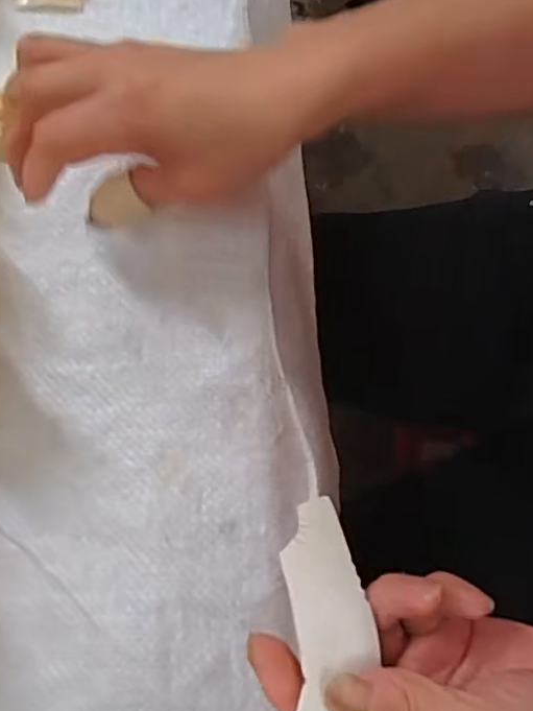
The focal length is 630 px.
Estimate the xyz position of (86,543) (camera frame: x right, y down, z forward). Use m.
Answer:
(-0.078, 0.082, 0.296)

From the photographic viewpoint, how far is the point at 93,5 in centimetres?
35.4

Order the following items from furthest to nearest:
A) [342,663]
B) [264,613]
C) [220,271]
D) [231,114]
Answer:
[220,271], [264,613], [231,114], [342,663]

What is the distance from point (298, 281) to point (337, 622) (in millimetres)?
185

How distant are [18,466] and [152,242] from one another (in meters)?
0.12

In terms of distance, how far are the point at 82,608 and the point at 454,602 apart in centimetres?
15.9

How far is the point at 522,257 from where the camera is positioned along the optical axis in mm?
426

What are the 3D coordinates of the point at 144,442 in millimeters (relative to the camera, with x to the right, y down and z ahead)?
(-54, 39, 302)

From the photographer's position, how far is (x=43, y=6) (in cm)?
35.5

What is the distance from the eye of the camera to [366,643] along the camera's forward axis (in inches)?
9.05

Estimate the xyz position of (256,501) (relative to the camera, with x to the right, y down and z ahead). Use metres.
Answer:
(-0.003, 0.064, 0.288)

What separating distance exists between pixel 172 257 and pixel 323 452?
0.12m

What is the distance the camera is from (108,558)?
29.2 cm

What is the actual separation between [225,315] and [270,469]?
3.00 inches

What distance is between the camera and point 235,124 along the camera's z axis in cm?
25.3

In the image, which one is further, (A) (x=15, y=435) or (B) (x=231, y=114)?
(A) (x=15, y=435)

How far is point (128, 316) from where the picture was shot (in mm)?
315

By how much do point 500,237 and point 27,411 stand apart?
0.33m

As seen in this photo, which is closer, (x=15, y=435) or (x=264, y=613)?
(x=264, y=613)

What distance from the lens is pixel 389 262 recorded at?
0.46 meters

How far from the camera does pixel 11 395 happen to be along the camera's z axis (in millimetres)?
319

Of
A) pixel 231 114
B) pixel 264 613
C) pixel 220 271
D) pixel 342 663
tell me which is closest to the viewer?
pixel 342 663
